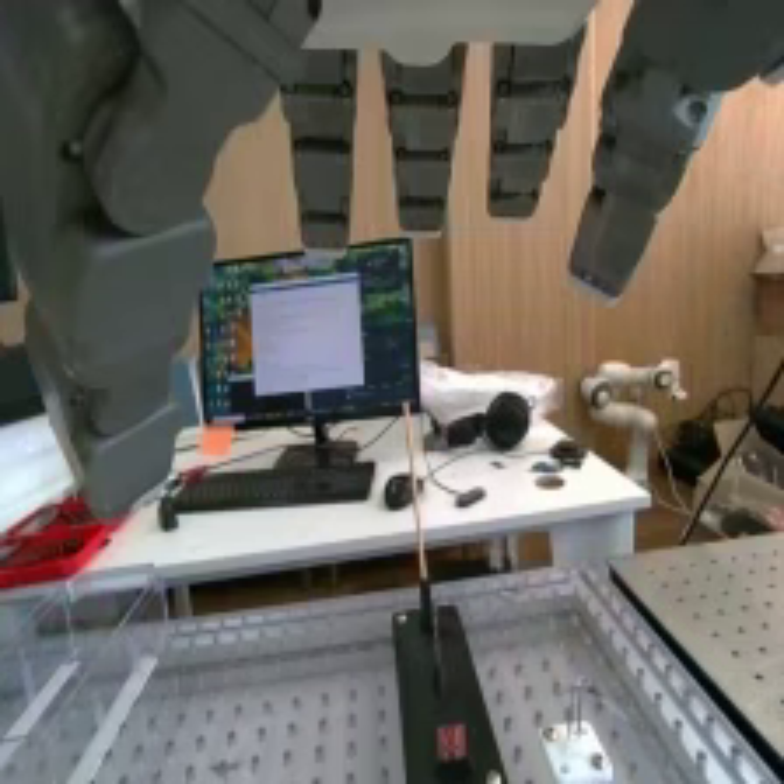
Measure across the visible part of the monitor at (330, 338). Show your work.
True span ≈ 52.9 cm
Endpoints: (204, 346), (413, 334)
Span in pixels = √((413 − 204)² + (346 − 334)²) = 209 px
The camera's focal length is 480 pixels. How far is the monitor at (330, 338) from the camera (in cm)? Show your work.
Distance = focal length × true span ÷ span in pixels = 480 × 52.9 ÷ 209 = 121.5 cm
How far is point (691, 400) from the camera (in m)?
3.054
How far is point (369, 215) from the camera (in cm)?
286.2
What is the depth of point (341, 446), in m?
1.236
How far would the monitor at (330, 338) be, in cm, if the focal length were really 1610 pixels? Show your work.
Distance = focal length × true span ÷ span in pixels = 1610 × 52.9 ÷ 209 = 407.5 cm
